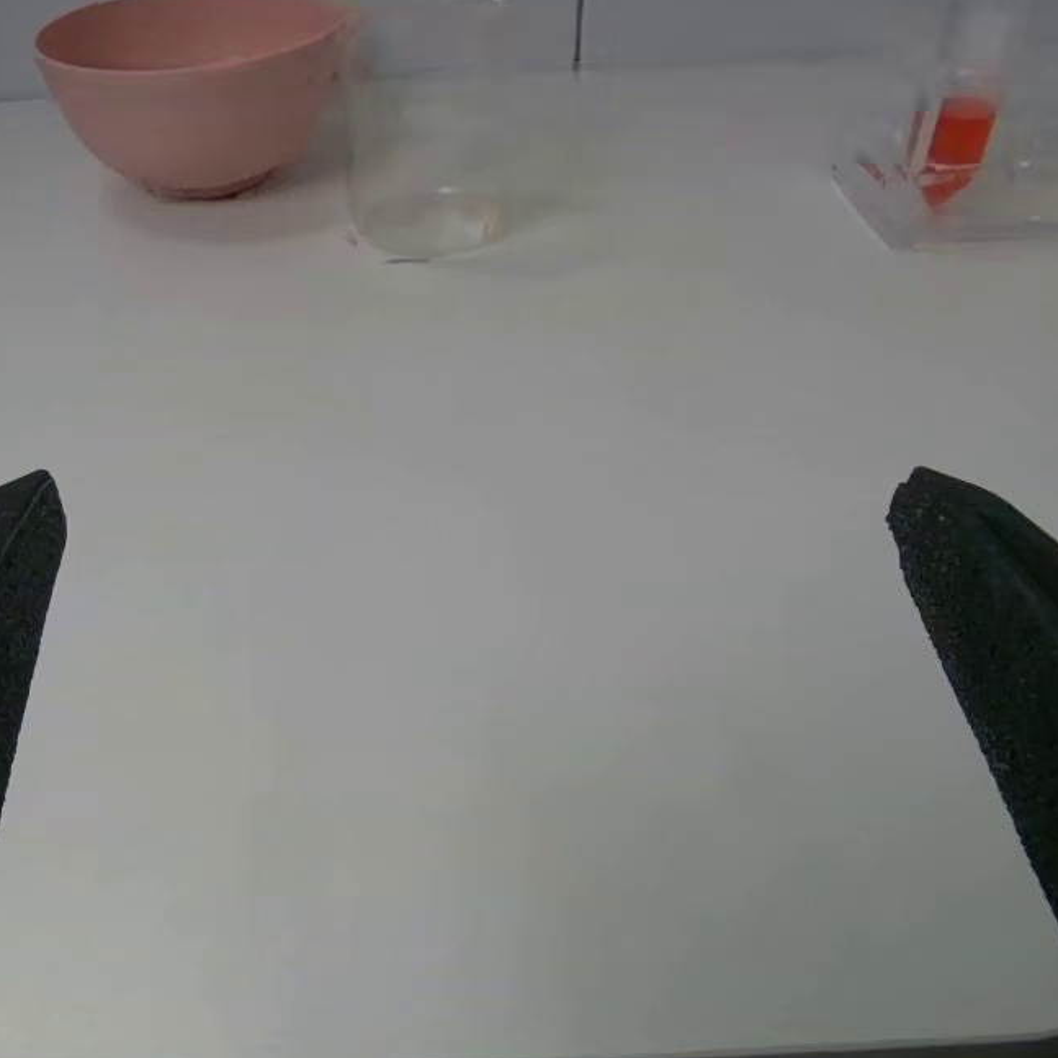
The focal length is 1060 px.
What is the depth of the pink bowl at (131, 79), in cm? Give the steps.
Real span ~ 12.9 cm
Edge pixels: (51, 93), (327, 93)
Span in pixels = 327 - 51 = 276 px
Depth = focal length * real span / span in pixels = 1060 * 12.9 / 276 = 49.5 cm
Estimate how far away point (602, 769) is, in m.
0.272
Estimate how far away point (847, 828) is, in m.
0.255
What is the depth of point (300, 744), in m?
0.283
